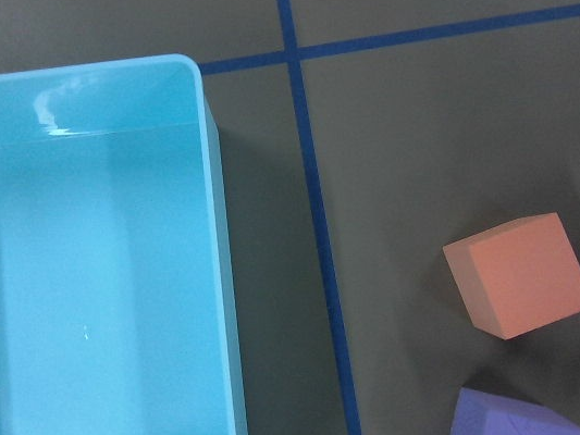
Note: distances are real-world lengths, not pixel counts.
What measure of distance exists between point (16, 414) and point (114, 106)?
0.789 ft

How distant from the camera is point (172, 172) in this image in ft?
1.274

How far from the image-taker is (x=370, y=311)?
1.232ft

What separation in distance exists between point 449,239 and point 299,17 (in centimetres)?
20.8

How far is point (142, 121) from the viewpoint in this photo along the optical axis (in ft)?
1.277

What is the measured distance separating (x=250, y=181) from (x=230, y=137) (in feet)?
0.124

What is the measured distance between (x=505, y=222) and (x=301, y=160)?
16.0 cm

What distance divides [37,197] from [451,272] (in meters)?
0.320

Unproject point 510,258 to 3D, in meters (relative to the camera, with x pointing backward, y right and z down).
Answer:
(-0.318, 0.139, 0.026)

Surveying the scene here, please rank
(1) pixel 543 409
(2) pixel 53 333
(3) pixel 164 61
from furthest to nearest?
1. (2) pixel 53 333
2. (1) pixel 543 409
3. (3) pixel 164 61

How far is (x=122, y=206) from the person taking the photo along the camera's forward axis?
1.270 feet

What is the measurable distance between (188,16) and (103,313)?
240mm

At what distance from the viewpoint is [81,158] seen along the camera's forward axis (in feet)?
1.287

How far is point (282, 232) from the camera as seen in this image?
383 mm

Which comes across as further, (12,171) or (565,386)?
(12,171)

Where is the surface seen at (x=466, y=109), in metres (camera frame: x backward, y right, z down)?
(-0.386, 0.135, -0.083)

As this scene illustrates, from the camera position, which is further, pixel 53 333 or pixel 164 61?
pixel 53 333

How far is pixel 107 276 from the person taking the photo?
382 millimetres

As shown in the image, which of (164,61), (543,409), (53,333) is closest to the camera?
(164,61)

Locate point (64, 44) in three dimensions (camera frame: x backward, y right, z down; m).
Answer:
(-0.404, -0.180, -0.138)

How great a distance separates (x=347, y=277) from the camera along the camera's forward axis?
37.8 cm

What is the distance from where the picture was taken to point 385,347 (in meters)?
0.372
